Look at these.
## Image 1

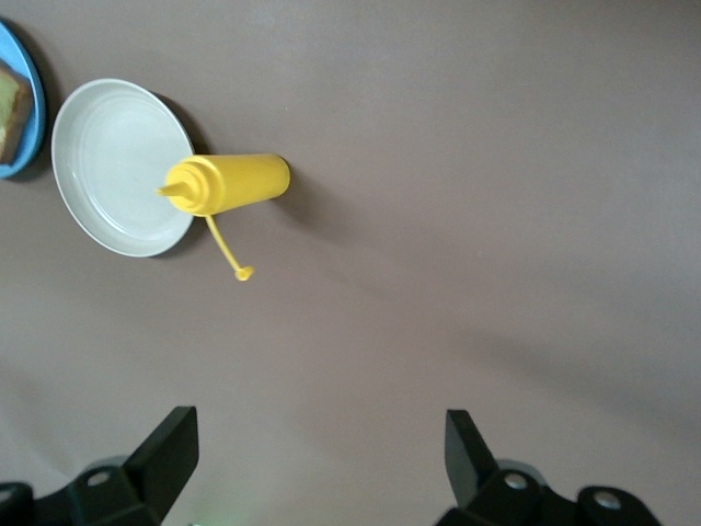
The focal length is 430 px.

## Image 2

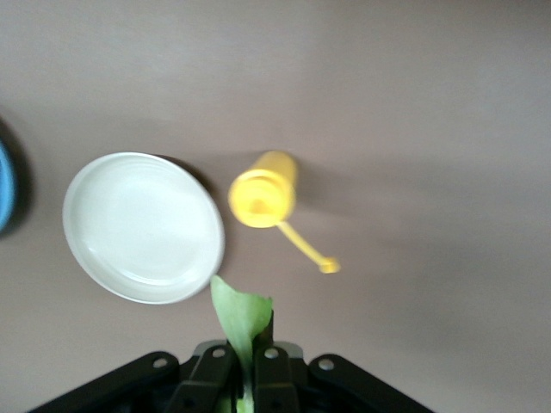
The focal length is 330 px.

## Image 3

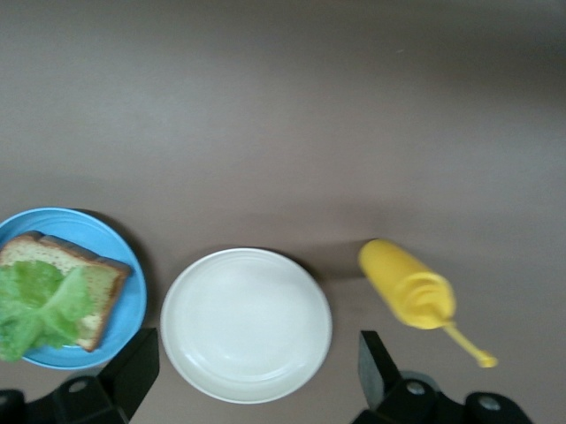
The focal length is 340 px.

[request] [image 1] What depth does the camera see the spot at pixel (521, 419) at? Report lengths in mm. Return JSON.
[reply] {"value_mm": 453}
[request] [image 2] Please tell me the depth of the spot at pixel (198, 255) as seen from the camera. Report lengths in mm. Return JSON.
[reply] {"value_mm": 423}
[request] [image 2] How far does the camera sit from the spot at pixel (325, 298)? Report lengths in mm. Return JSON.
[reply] {"value_mm": 435}
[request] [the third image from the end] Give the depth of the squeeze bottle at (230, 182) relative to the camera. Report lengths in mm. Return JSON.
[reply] {"value_mm": 340}
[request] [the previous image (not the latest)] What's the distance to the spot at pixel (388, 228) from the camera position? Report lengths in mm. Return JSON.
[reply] {"value_mm": 396}
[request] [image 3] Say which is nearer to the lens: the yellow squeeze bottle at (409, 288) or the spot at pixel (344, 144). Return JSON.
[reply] {"value": "yellow squeeze bottle at (409, 288)"}
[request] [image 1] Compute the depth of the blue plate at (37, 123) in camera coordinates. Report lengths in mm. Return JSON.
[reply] {"value_mm": 501}
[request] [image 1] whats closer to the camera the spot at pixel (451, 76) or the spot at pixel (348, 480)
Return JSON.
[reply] {"value": "spot at pixel (451, 76)"}
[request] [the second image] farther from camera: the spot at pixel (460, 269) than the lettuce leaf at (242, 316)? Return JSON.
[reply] {"value": true}
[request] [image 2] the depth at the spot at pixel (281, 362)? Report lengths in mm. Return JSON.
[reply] {"value_mm": 113}
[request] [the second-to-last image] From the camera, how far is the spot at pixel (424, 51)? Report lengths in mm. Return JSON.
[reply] {"value_mm": 340}
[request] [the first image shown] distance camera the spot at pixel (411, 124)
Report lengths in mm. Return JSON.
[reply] {"value_mm": 400}
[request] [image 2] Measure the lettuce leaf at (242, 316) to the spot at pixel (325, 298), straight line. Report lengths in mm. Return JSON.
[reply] {"value_mm": 324}
